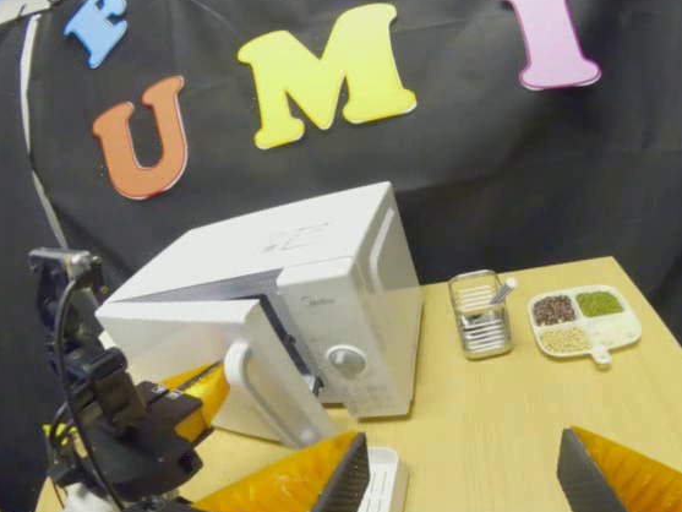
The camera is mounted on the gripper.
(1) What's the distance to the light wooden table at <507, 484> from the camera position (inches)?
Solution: 12.7 in.
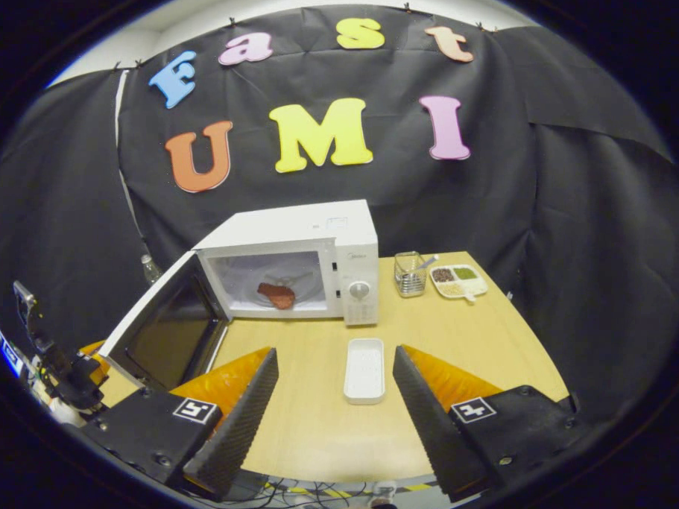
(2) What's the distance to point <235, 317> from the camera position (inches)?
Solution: 24.2 in.
